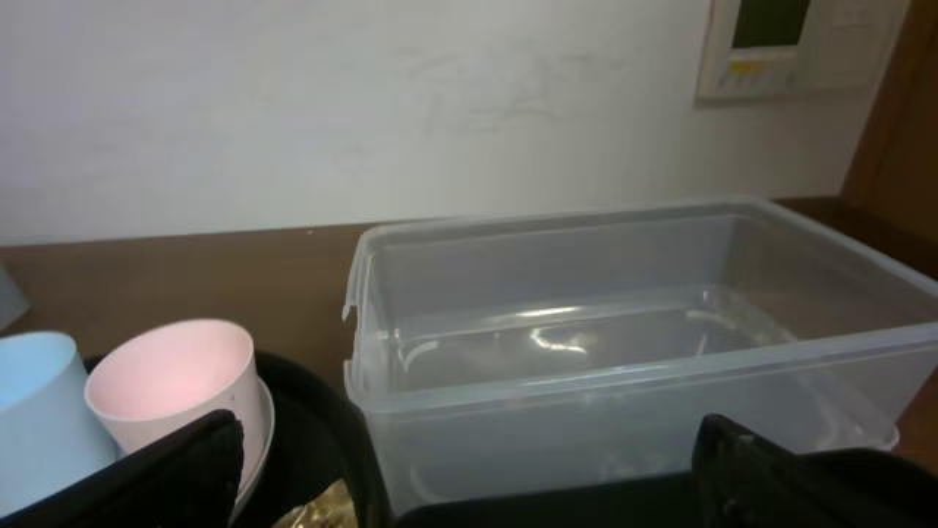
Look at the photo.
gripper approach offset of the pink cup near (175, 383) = 140 mm
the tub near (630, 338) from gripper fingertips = 333 mm
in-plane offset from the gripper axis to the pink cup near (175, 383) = 164 mm to the left, 101 mm down
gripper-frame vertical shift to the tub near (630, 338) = 151 mm down
